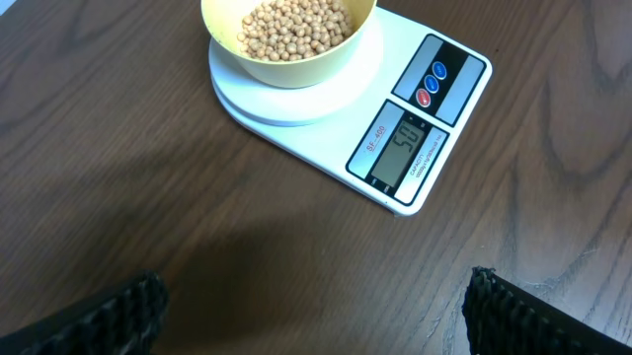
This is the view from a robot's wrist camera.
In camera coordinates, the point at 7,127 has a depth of 0.300 m.
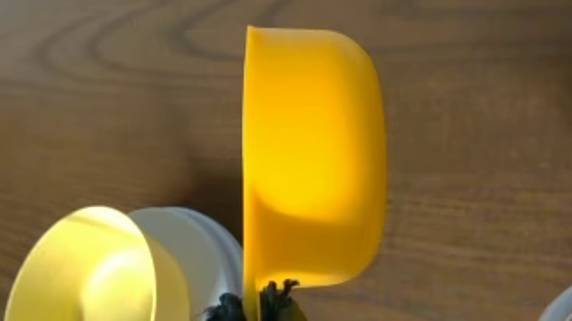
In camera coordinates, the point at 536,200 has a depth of 0.296 m.
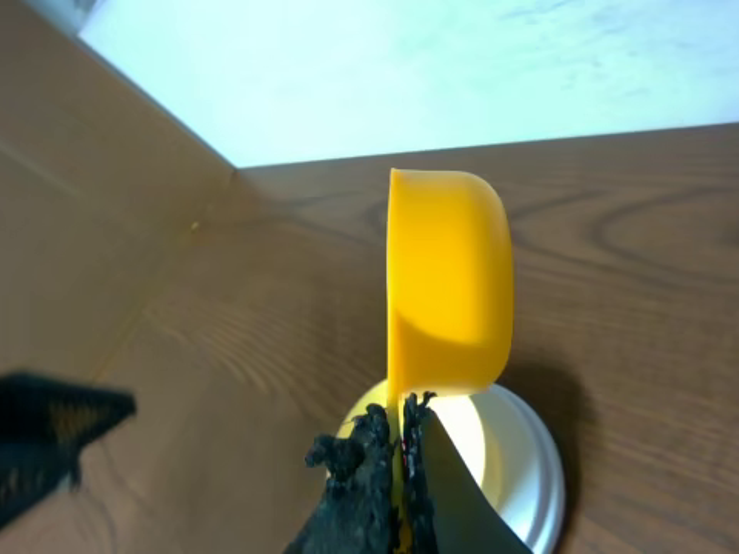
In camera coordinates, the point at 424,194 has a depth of 0.108 m.
